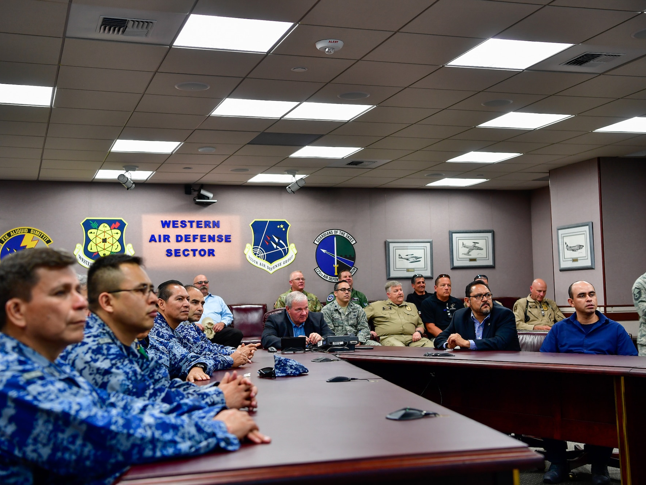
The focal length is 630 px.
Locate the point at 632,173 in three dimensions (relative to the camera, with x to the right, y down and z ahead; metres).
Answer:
(4.43, -0.98, 8.96)

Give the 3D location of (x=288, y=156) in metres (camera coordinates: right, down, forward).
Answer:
(-0.46, -1.14, 8.35)

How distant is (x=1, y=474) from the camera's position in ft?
4.54

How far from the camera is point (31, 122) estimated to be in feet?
20.9

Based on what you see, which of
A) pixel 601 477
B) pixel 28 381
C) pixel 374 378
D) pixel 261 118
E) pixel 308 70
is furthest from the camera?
pixel 261 118

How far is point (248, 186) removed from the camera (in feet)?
34.3

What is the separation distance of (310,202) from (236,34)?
6353 millimetres

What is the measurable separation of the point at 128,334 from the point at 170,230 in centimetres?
805

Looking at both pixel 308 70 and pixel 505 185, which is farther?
pixel 505 185

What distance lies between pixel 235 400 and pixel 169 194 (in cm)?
836

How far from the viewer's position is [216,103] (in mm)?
6014

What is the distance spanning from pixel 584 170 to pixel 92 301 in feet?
27.7

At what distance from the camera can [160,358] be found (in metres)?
3.25

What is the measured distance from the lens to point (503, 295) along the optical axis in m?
11.5

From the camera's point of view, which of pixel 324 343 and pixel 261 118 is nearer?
pixel 324 343

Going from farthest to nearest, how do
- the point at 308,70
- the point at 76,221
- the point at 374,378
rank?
1. the point at 76,221
2. the point at 308,70
3. the point at 374,378

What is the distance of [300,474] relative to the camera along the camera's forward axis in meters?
1.42

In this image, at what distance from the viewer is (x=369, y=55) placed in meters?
4.94

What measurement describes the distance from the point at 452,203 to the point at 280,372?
8.66 meters

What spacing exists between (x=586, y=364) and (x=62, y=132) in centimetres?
572

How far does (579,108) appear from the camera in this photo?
21.5 ft

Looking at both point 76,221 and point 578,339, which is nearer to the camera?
point 578,339

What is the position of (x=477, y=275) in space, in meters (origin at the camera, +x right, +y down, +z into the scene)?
(2.81, 0.59, 11.37)
